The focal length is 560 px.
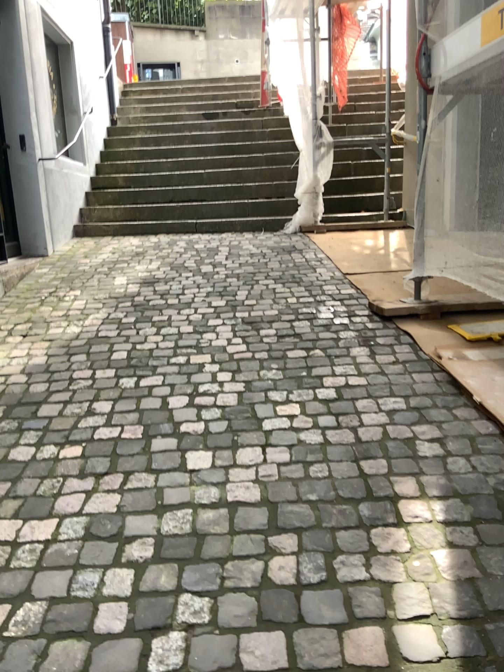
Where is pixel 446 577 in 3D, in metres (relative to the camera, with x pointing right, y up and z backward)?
(0.47, -0.60, -1.34)

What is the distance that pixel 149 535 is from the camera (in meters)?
1.52

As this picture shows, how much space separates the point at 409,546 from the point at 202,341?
63.2 inches

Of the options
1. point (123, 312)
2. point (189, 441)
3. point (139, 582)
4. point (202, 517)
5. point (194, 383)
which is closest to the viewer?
point (139, 582)

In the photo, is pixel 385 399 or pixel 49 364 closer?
pixel 385 399

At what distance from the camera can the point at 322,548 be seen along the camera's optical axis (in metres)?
1.44

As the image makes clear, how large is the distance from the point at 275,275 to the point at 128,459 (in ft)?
7.42

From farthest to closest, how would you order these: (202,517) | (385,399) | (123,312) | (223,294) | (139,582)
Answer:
(223,294) → (123,312) → (385,399) → (202,517) → (139,582)

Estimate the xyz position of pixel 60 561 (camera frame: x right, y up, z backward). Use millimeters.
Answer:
(-496, -607, -1445)

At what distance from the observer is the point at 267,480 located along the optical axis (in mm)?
1734

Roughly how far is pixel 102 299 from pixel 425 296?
1.97 meters

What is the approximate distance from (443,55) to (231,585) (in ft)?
7.74

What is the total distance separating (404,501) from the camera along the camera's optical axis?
1601 millimetres

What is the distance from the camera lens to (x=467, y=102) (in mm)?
2363

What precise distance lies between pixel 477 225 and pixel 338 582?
165 cm

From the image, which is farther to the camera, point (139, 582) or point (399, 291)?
point (399, 291)

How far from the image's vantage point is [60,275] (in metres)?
4.10

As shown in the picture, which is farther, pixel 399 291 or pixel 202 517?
pixel 399 291

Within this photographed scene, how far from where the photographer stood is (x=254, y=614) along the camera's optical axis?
127 centimetres

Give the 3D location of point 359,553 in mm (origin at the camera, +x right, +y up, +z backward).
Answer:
(278, -575, -1418)

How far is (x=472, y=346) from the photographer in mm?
2479

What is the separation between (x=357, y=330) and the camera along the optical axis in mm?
2850

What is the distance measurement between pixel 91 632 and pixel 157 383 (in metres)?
1.25
